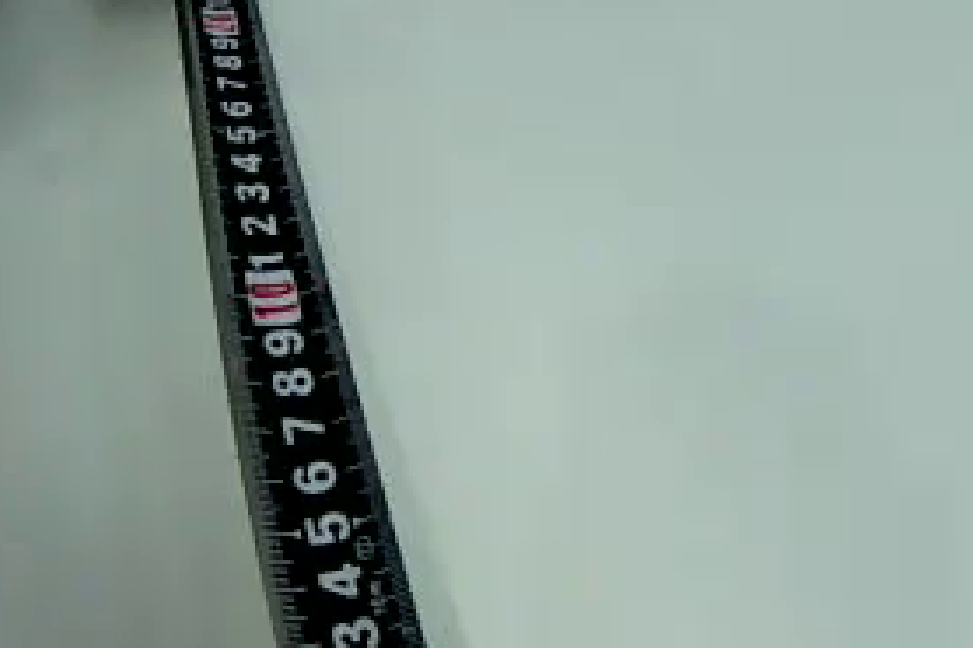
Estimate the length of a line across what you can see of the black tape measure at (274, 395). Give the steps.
True span ~ 2.3 cm
Endpoints: (232, 407), (350, 375)
Span in pixels = sqrt((350 - 232)**2 + (407 - 375)**2) = 122 px
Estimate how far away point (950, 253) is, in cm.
16.2
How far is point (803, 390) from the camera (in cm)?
14.8
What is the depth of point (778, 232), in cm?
16.4
